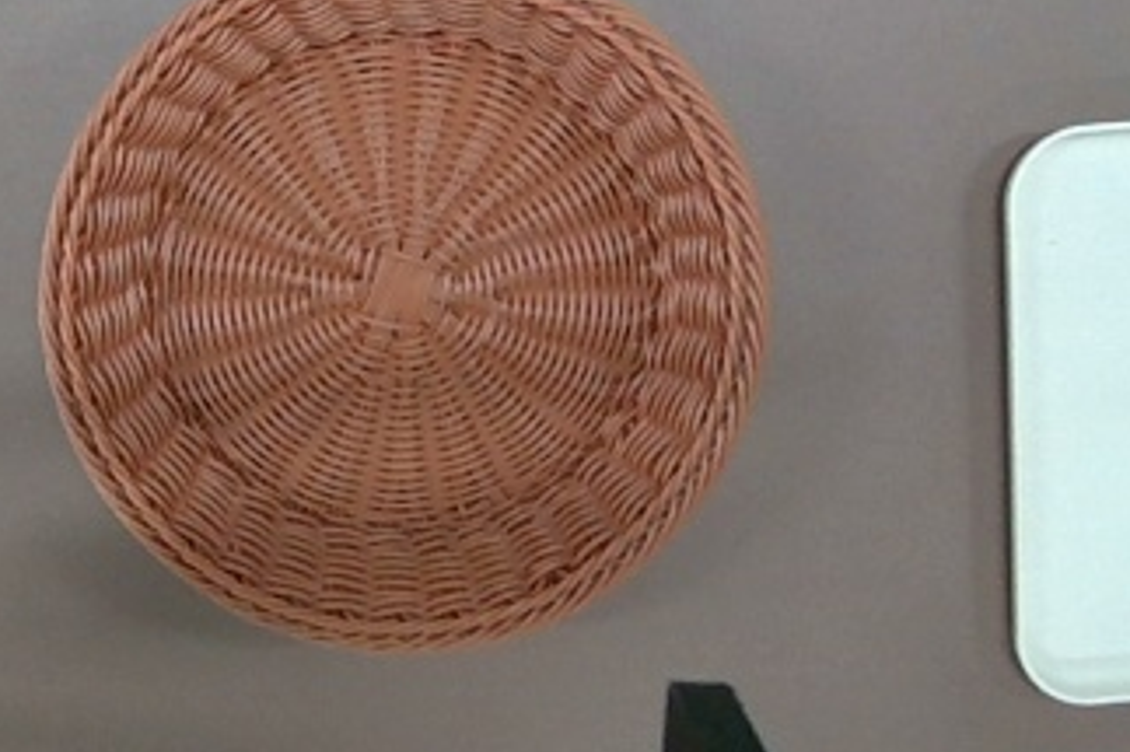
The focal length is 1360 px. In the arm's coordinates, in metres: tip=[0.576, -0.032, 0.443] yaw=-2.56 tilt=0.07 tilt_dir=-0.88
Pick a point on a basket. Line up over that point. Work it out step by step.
Basket: pixel (404, 288)
Where the gripper would land: (352, 294)
Gap right in the image ~ 0.022 m
Gap up in the image ~ 0.002 m
Image right, in the arm's axes = (cos(yaw), sin(yaw)) = (cos(-2.56), sin(-2.56)) = (-0.836, -0.549)
Image up, in the arm's axes = (-sin(yaw), cos(yaw)) = (0.549, -0.836)
Move = gap right * image right + gap up * image up = 0.022 * (-0.836, -0.549) + 0.002 * (0.549, -0.836) = (-0.017, -0.014) m
Goal = tip + move = (0.576, -0.032) + (-0.017, -0.014) = (0.559, -0.046) m
Distance to move = sqrt((-0.017)**2 + (-0.014)**2) = 0.022 m
Lined up to begin with (within 0.02 m)? 0.022 >= 0.02, so no
